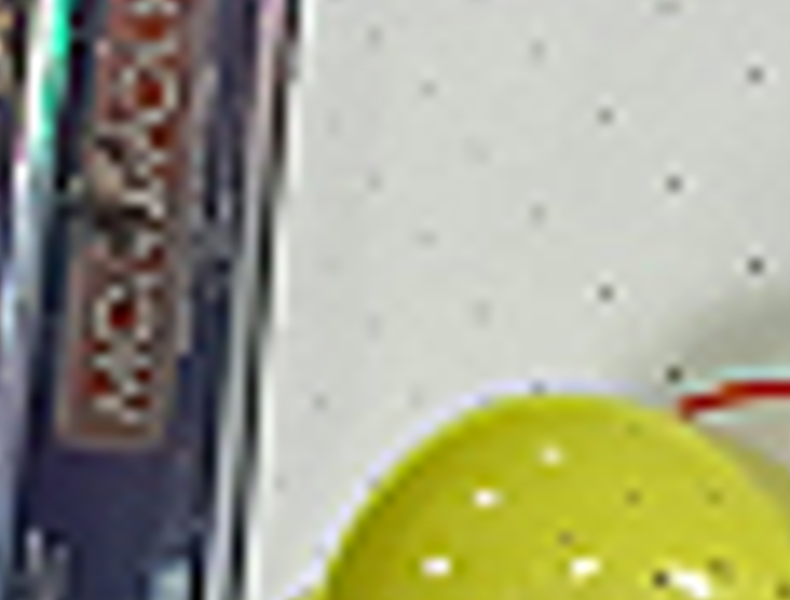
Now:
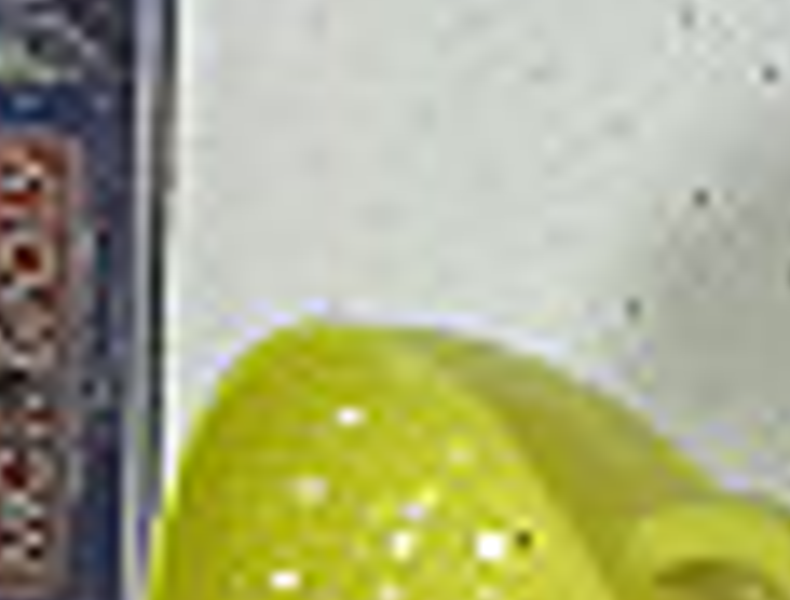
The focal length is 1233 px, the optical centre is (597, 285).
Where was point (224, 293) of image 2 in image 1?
[348, 145]
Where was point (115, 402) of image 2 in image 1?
[227, 253]
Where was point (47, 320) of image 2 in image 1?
[162, 158]
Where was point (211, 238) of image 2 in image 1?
[339, 88]
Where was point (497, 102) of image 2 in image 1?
out of view
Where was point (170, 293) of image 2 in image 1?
[290, 147]
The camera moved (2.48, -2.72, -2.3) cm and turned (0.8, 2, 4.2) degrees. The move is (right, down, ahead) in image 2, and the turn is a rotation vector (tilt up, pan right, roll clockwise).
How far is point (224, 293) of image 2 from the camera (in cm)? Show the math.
In image 1: (348, 145)
Lens distortion: small
Corrected for the turn = (348, 145) rotated by (-0.8, -2, -4.2) degrees = (294, 182)
Shift in y = 182 − 293 = -111 px
Pixels from centre = 182 − 285 = -103 px
Depth = (focal length × move down − pixels from centre × move ahead) / shift = (1233 × (-2.72) − (-103) × (-2.3)) / (-111) = (-3353.76 − 236.9) / (-111) = -3590.66 / (-111) = 32.3 cm
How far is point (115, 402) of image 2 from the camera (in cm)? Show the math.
In image 1: (227, 253)
Lens distortion: small
Corrected for the turn = (227, 253) rotated by (-0.8, -2, -4.2) degrees = (179, 299)
Shift in y = 299 − 402 = -103 px
Pixels from centre = 299 − 285 = 14 px
Depth = (focal length × move down − pixels from centre × move ahead) / shift = (1233 × (-2.72) − 14 × (-2.3)) / (-103) = (-3353.76 − (-32.2)) / (-103) = -3321.56 / (-103) = 32.2 cm
